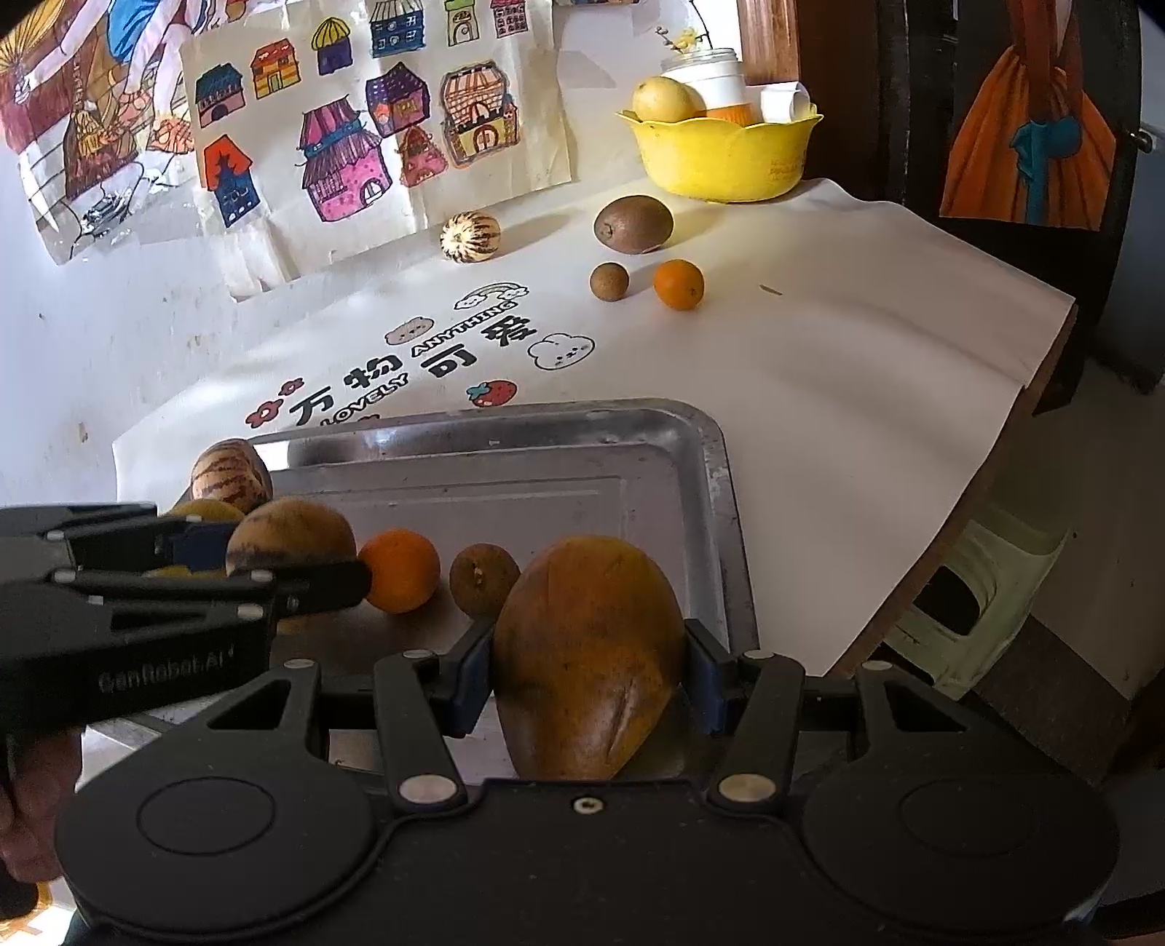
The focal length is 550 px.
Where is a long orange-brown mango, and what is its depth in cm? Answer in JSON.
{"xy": [587, 655], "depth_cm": 11.2}
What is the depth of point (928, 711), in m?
0.07
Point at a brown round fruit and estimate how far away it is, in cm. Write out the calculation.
Location: (480, 577)
Opposite edges: (462, 611), (498, 545)
Span in the image = √((498 − 462)² + (611 − 545)²) = 75 px
Actual span ≈ 2.7 cm
Distance = focal length × actual span / span in the image = 550 × 2.7 / 75 = 19.8 cm
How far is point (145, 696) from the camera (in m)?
0.08
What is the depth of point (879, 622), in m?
0.18
